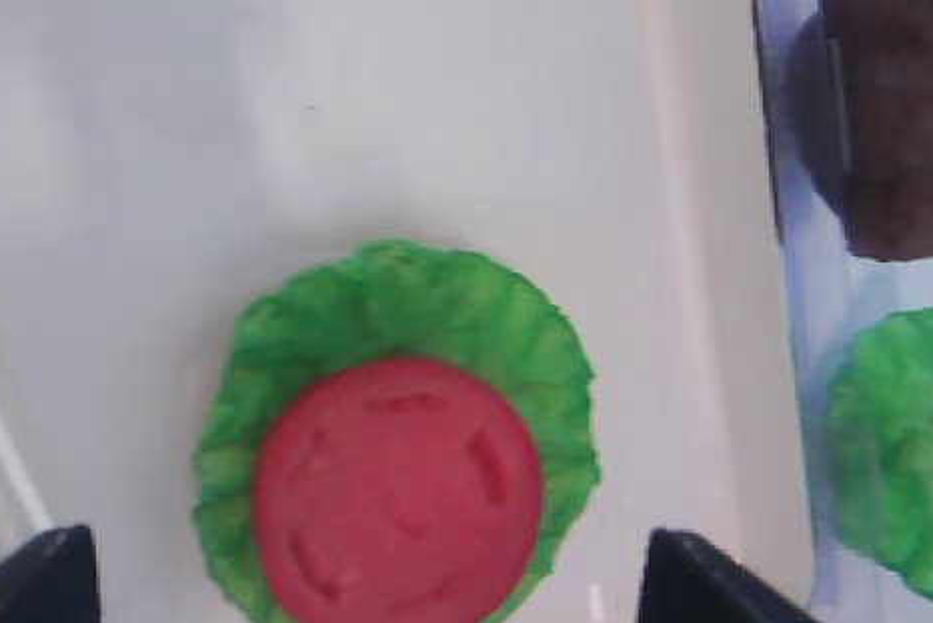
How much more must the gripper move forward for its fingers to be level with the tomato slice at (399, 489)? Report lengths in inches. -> 4.9 in forward.
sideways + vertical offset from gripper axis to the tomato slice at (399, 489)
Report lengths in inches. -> 0.4 in right, then 2.4 in down.
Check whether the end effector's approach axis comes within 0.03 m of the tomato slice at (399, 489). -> Nope.
